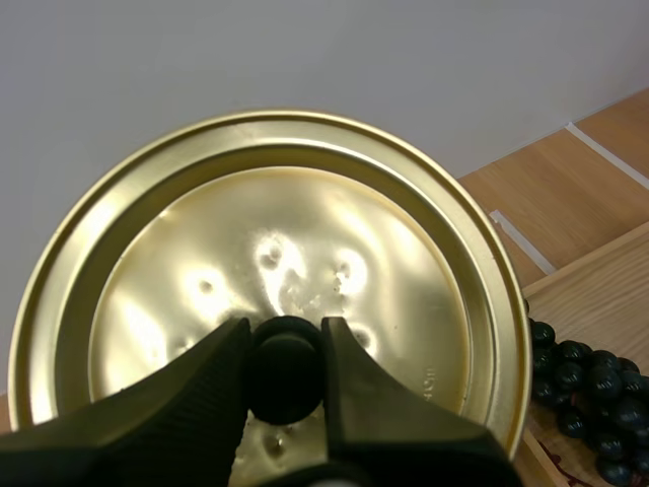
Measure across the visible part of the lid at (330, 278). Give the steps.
Real size ~ 17.2 cm
Endpoints: (38, 261), (518, 290)
Size in pixels = sqrt((518 - 38)**2 + (290 - 261)**2) = 481 px
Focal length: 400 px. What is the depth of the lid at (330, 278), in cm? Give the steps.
Depth = focal length * real size / size in pixels = 400 * 17.2 / 481 = 14.3 cm
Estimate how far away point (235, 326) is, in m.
0.116
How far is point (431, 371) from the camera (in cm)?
15.0
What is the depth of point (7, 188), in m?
0.224
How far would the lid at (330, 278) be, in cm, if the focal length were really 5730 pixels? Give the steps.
Depth = focal length * real size / size in pixels = 5730 * 17.2 / 481 = 204.9 cm
